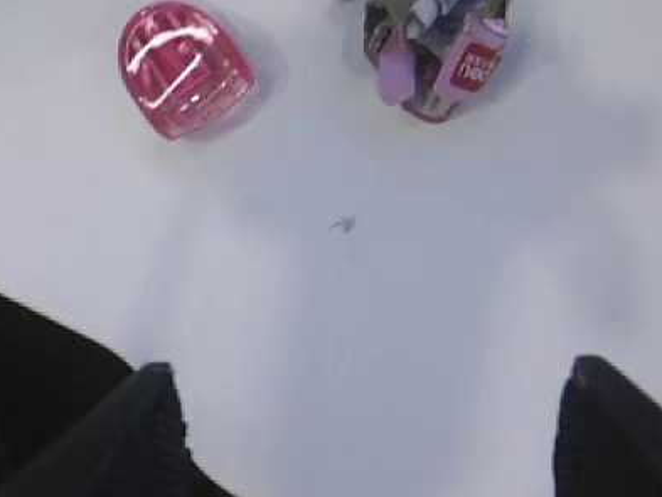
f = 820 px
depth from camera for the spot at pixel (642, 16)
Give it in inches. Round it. About 10 in from the camera.
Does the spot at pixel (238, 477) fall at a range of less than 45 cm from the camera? yep
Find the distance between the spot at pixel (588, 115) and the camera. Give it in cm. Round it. I'd estimate 27 cm.
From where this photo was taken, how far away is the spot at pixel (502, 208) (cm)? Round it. The depth is 27 cm.
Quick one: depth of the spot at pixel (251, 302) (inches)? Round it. The depth is 11 in.
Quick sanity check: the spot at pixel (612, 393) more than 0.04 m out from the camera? yep
